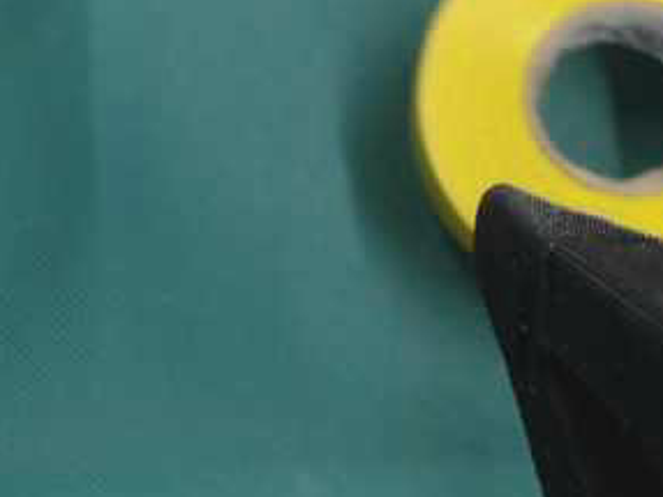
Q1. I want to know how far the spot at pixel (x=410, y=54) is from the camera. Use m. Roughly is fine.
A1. 0.29 metres

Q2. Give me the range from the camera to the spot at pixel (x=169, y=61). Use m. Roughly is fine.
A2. 0.28 metres

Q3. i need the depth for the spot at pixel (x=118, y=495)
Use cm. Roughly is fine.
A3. 27 centimetres

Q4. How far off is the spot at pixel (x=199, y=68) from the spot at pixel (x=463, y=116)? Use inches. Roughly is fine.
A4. 2 inches

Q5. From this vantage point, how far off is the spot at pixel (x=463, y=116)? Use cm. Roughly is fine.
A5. 27 centimetres

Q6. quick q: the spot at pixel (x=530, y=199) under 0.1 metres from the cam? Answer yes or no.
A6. No

